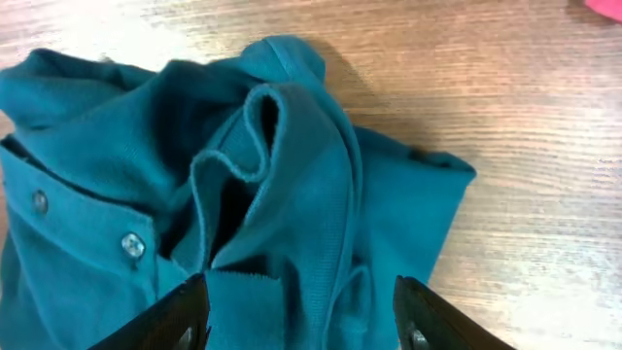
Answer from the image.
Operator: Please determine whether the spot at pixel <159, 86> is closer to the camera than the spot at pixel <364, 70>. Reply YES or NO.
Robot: YES
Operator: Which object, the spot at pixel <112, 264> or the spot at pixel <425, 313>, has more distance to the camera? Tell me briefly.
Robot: The spot at pixel <112, 264> is the more distant one.
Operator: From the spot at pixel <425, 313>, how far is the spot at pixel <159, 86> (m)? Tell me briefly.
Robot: That's roughly 0.138 meters.
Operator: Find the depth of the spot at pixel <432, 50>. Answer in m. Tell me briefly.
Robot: 0.168 meters, roughly.
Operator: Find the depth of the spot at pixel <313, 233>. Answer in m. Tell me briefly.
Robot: About 0.136 meters.
